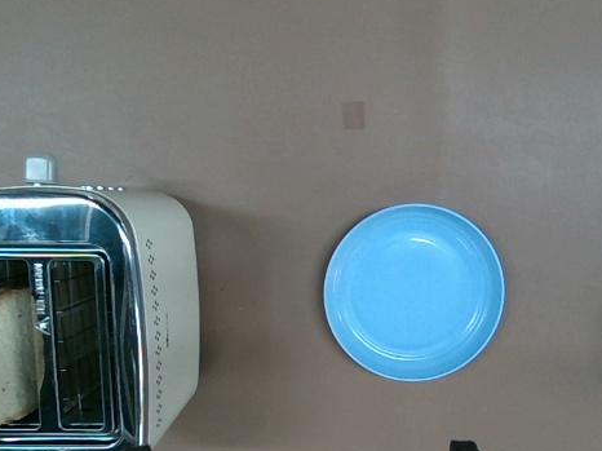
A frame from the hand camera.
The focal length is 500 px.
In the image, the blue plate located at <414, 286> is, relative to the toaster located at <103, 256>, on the right.
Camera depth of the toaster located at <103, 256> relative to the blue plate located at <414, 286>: closer.
